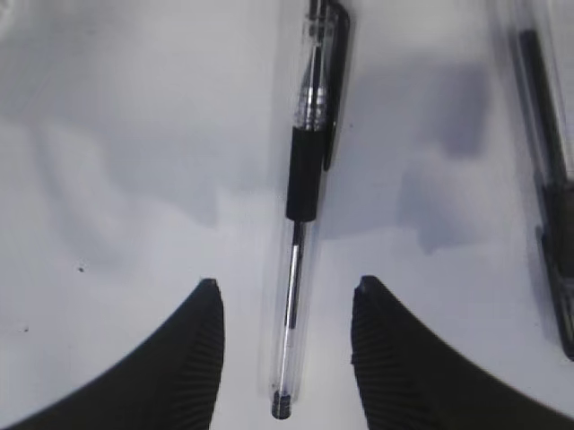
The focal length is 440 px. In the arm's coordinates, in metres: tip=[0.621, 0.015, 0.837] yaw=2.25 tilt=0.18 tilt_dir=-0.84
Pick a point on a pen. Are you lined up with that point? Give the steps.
Pen: pixel (305, 170)
Going straight down, the gripper lands at: (300, 230)
Gap right in the picture ≈ 0.002 m
Gap up in the picture ≈ 0.024 m
Picture right, in the arm's axes = (cos(yaw), sin(yaw)) = (cos(2.25), sin(2.25)) = (-0.628, 0.778)
Picture up, in the arm's axes = (-sin(yaw), cos(yaw)) = (-0.778, -0.628)
Move = gap right · picture right + gap up · picture up = 0.002 · (-0.628, 0.778) + 0.024 · (-0.778, -0.628) = (-0.020, -0.014) m
New position = tip + move = (0.621, 0.015) + (-0.020, -0.014) = (0.601, 0.001) m
Length of the move = √((-0.020)² + (-0.014)²) = 0.024 m
Lined up (within 0.02 m)? 0.024 ≥ 0.02, so no
